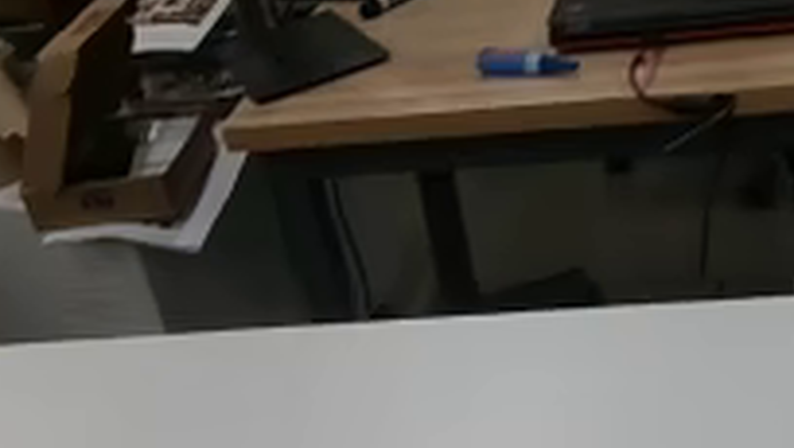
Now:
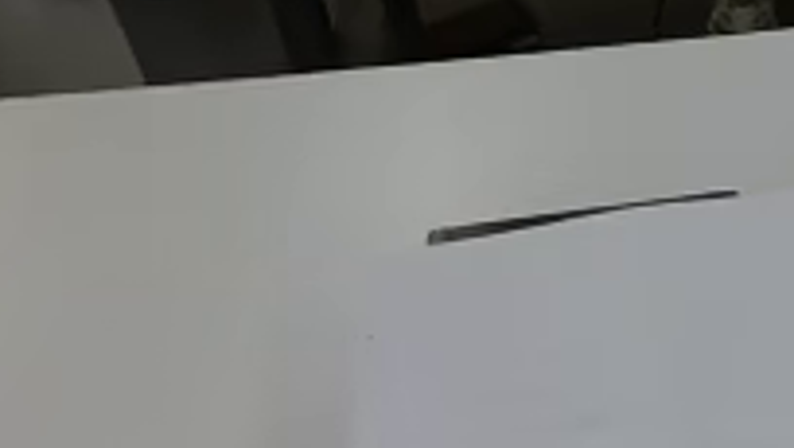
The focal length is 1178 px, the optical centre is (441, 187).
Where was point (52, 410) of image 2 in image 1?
out of view
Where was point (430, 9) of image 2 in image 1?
[496, 280]
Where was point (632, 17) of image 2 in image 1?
[710, 295]
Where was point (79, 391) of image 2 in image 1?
out of view
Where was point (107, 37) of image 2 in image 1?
[138, 297]
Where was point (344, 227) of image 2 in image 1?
out of view
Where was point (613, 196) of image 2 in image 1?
out of view
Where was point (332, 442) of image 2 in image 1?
out of view
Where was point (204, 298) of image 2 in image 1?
out of view
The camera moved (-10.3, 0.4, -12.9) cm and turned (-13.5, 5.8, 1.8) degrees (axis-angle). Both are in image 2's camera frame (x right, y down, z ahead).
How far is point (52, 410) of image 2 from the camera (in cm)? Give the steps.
Match in image 1: out of view, so can't triangulate
Depth by eye ≈ 64.9 cm
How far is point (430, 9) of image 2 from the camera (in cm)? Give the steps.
Match in image 1: (496, 280)
Lens distortion: small
Corrected for the turn = (496, 280) rotated by (13.5, -5.8, -1.8) degrees = (375, 1)
Disparity in x = 375 − 430 = -55 px
Pixels from centre = 375 − 441 = -66 px
Depth = (focal length × move right − pixels from centre × move ahead) ÷ disparity = (1178 × (-10.3) − (-66) × (-12.9)) ÷ (-55) = (-12133.4 − 851.4) ÷ (-55) = -12984.8 ÷ (-55) = 236.1 cm
